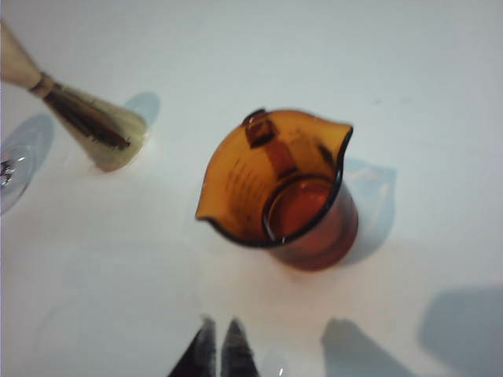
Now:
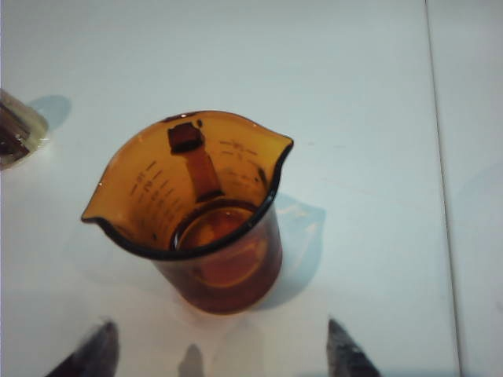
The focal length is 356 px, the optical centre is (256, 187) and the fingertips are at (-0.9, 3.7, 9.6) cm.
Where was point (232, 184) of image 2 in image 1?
[304, 162]
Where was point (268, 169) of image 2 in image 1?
[333, 152]
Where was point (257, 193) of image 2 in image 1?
[326, 167]
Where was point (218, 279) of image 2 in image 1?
[305, 249]
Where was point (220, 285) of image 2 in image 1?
[307, 253]
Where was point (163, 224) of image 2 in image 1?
[253, 205]
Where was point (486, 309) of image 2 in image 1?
out of view
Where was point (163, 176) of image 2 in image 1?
[247, 168]
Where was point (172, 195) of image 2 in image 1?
[257, 180]
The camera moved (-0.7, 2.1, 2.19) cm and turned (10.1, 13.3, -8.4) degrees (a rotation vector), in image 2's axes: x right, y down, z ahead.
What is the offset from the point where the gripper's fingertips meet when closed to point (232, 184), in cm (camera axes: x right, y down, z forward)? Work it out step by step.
Same point in image 1: (304, 162)
Lens distortion: small
With the camera's turn undone = (304, 162) rotated by (-10.1, -13.3, 8.4) degrees = (220, 226)
Shift in y = 226 - 184 = 42 px
Pixels from centre = 226 - 187 = 39 px
Depth = (focal length * move down - pixels from centre * move ahead) / shift = (356 * 2.1 - 39 * 2.19) / 42 = (747.6 - 85.41) / 42 = 662.19 / 42 = 15.8 cm
Right of the camera = (x - centre x) * depth / focal length = (232 - 256) * 15.8 / 356 = -1.1 cm
Down from the camera = (y - centre y) * depth / focal length = (184 - 187) * 15.8 / 356 = -0.1 cm
From the fingertips = (right, down, depth) - fingertips = (-1.1, -0.1, 15.8) - (-0.9, 3.7, 9.6) = (-0.2, -3.8, 6.2) cm
Between the fingers? no
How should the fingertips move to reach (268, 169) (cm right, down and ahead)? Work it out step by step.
Same point in image 1: (333, 152)
Lens distortion: small
With the camera's turn undone = (333, 152) rotated by (-10.1, -13.3, 8.4) degrees = (249, 220)
Shift in y = 220 - 169 = 51 px
Pixels from centre = 220 - 187 = 33 px
Depth = (focal length * move down - pixels from centre * move ahead) / shift = (356 * 2.1 - 33 * 2.19) / 51 = (747.6 - 72.27) / 51 = 675.33 / 51 = 13.2 cm
Right of the camera = (x - centre x) * depth / focal length = (268 - 256) * 13.2 / 356 = 0.4 cm
Down from the camera = (y - centre y) * depth / focal length = (169 - 187) * 13.2 / 356 = -0.7 cm
From the fingertips = (right, down, depth) - fingertips = (0.4, -0.7, 13.2) - (-0.9, 3.7, 9.6) = (1.3, -4.4, 3.6) cm
Between the fingers? no
